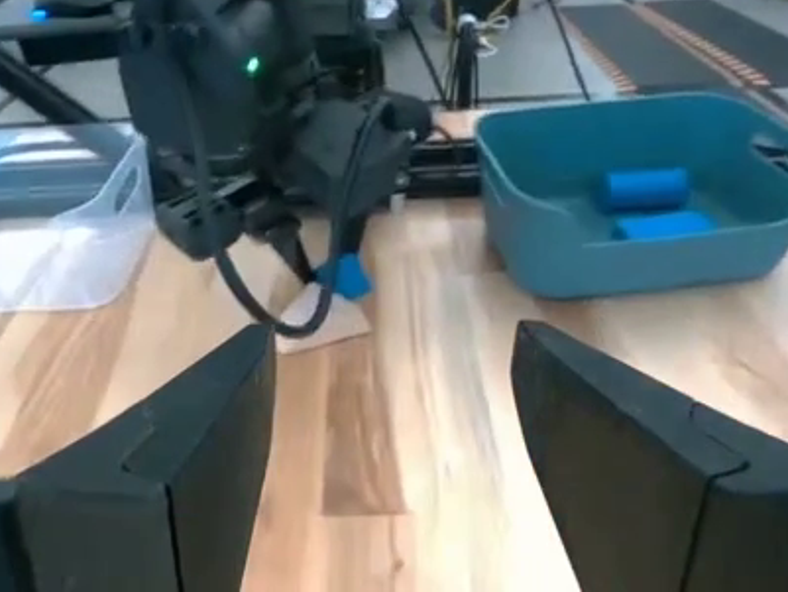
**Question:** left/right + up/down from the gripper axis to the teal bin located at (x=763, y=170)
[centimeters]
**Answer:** right: 28.9 / down: 5.6

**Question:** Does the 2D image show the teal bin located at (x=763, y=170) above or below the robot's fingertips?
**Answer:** above

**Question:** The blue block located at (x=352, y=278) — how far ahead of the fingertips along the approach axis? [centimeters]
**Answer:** 30.1

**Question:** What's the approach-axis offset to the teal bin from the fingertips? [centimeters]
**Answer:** 33.8

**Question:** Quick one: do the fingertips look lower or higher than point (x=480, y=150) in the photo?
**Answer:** lower

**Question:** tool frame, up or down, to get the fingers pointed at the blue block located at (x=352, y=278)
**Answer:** down

